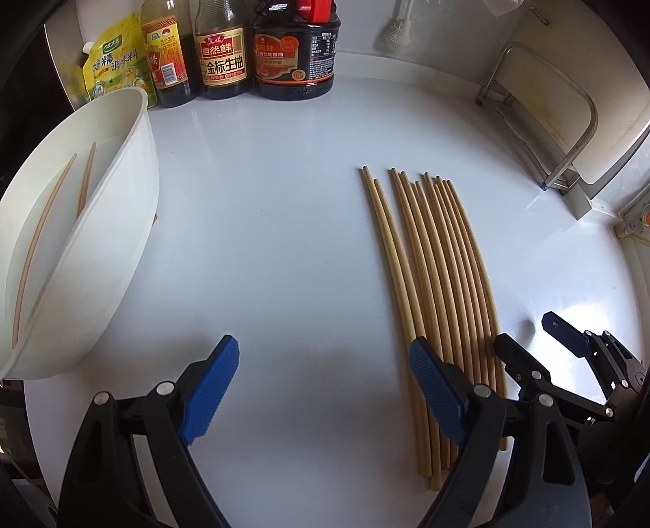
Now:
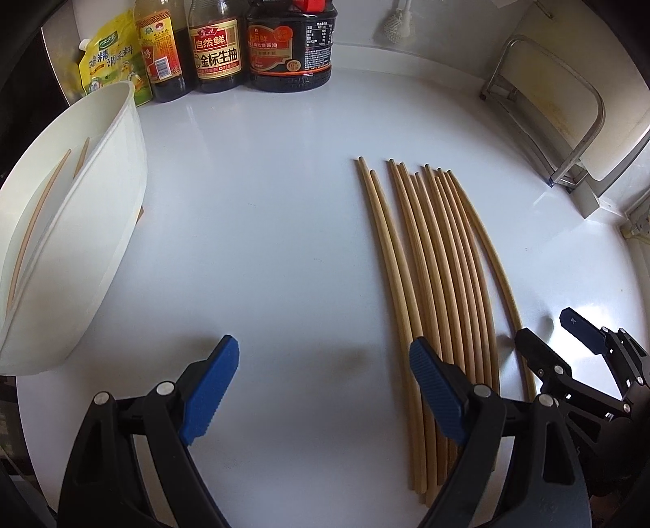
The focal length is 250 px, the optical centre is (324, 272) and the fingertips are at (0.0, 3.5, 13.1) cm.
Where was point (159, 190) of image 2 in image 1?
[168, 194]
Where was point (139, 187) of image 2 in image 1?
[154, 193]
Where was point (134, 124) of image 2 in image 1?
[148, 131]
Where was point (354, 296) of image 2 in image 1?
[356, 298]
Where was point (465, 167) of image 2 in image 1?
[462, 174]
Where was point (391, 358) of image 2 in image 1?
[397, 355]
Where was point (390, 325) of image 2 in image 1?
[393, 325]
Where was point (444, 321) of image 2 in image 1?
[444, 321]
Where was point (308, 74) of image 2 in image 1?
[312, 83]
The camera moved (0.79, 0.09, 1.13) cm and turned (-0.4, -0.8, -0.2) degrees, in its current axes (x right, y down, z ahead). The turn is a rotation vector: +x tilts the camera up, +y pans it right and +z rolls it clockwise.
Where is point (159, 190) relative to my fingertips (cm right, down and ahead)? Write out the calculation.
In image 1: (168, 194)
Lens distortion: too large to triangulate
Depth by eye ≈ 16.3 cm
Right of the camera ≈ -13.5 cm
Down from the camera ≈ -6.7 cm
From the fingertips = (right, down, depth) - fingertips = (-13.5, -6.7, 16.3) - (0.0, 3.5, 13.1) = (-13.5, -10.2, 3.2) cm
If I closed now, would that point be between the fingertips? no
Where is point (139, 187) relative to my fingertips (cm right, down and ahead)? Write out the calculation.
In image 1: (154, 193)
Lens distortion: too large to triangulate
Depth by eye ≈ 13.7 cm
Right of the camera ≈ -13.4 cm
Down from the camera ≈ -6.2 cm
From the fingertips = (right, down, depth) - fingertips = (-13.4, -6.2, 13.7) - (0.0, 3.5, 13.1) = (-13.4, -9.7, 0.6) cm
If I closed now, would that point be between the fingertips? no
